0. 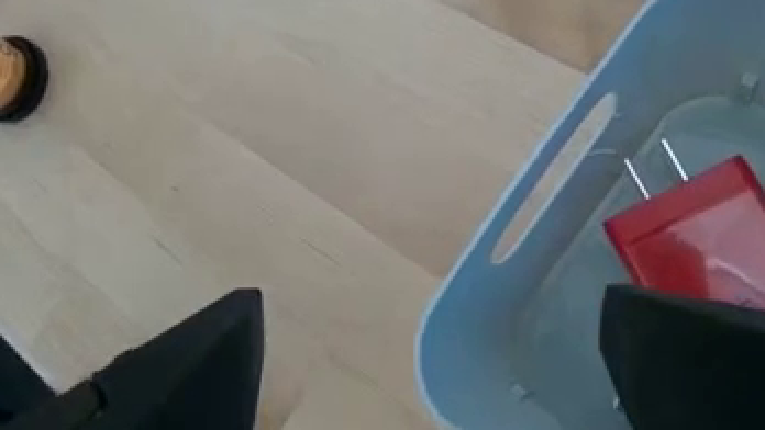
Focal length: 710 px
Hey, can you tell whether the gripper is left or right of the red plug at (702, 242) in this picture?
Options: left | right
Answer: left
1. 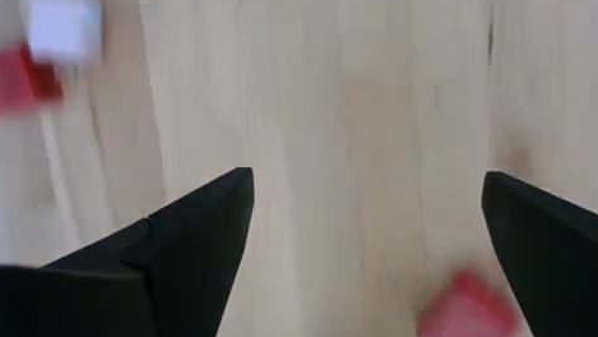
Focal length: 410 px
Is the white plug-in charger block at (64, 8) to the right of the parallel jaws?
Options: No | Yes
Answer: No
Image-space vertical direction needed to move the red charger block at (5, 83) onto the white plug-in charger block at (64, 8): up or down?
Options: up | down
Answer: up
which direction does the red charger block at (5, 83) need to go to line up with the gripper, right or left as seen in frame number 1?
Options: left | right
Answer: right
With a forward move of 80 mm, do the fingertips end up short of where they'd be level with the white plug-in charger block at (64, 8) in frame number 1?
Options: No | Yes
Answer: Yes
